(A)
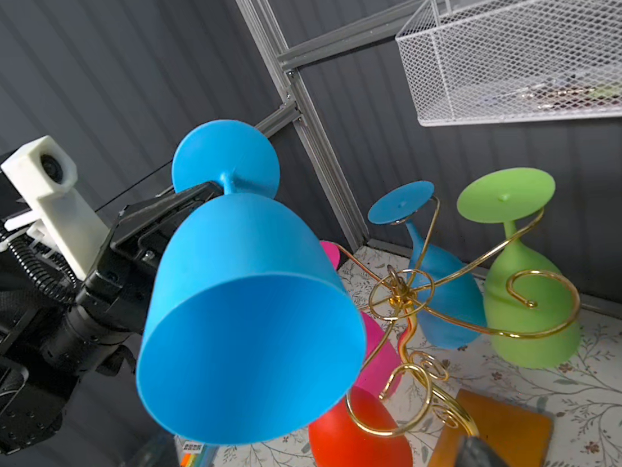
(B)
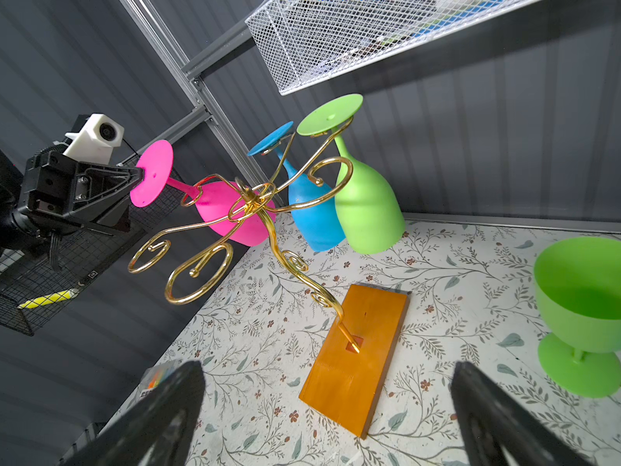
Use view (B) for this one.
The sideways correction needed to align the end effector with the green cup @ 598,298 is 28.0 centimeters right.
